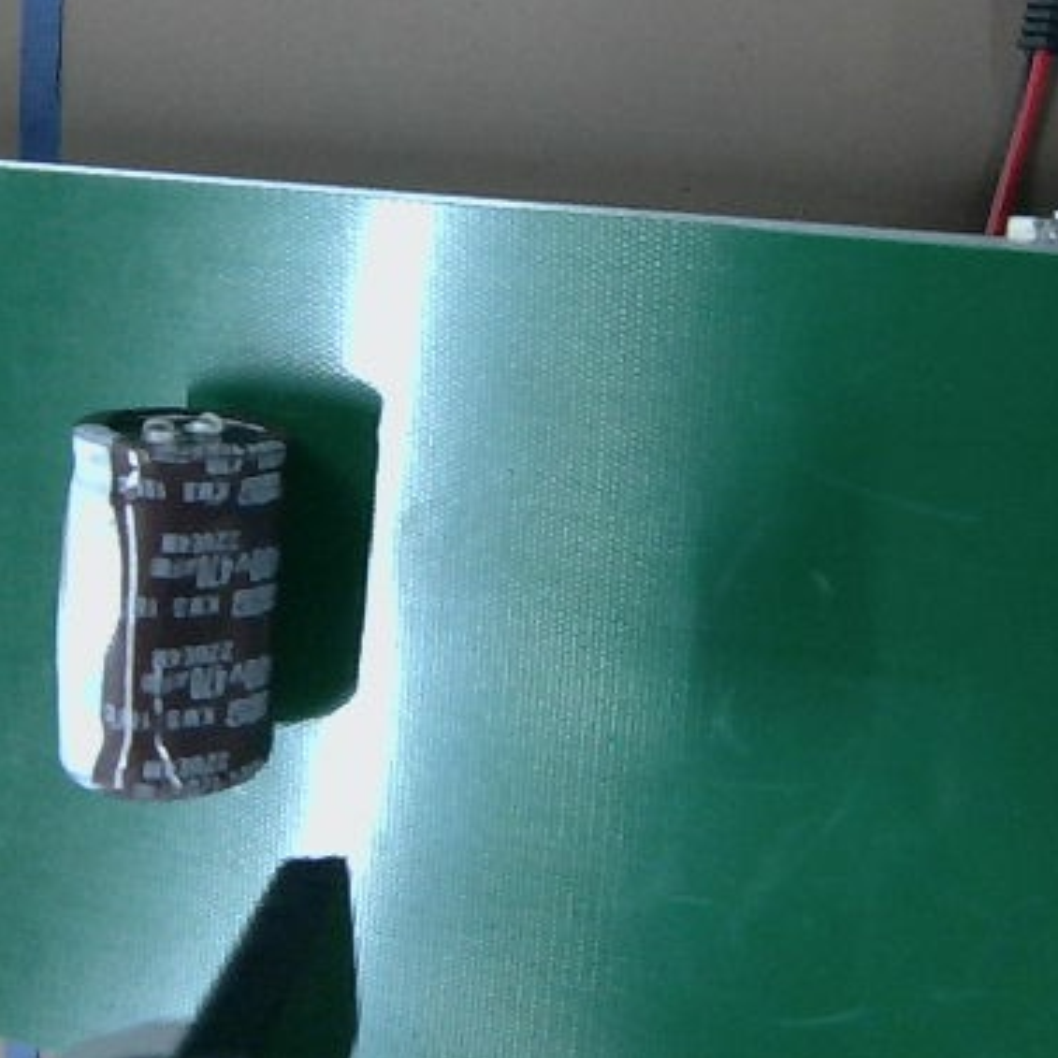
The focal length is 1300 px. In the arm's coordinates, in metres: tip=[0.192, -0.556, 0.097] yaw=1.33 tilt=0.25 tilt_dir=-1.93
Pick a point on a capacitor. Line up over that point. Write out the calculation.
Capacitor: at (169, 540)
Going straight down, the gripper lands at: (765, 791)
Error right in the picture: about -0.081 m
Error up in the picture: about 0.039 m
Picture right, in the arm's axes = (cos(yaw), sin(yaw)) = (cos(1.33), sin(1.33)) = (0.238, 0.971)
Picture up, in the arm's axes = (-sin(yaw), cos(yaw)) = (-0.971, 0.238)
Move = error right * picture right + error up * picture up = -0.081 * (0.238, 0.971) + 0.039 * (-0.971, 0.238) = (-0.057, -0.069) m
New position = tip + move = (0.192, -0.556) + (-0.057, -0.069) = (0.135, -0.625) m
Length of the move = sqrt((-0.057)^2 + (-0.069)^2) = 0.089 m
Lined up before moving (within 0.02 m)? 0.089 >= 0.02, so no
